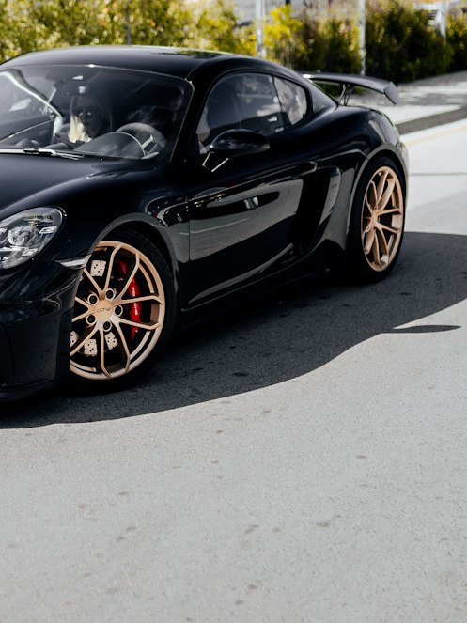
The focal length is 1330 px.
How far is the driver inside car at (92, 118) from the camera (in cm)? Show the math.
Endpoints: (83, 85), (83, 143)
Actual size ≈ 26.9 cm
Size in the image = 143 - 85 = 58 px
Distance = focal length * actual size / size in the image = 1330 * 26.9 / 58 = 616.8 cm
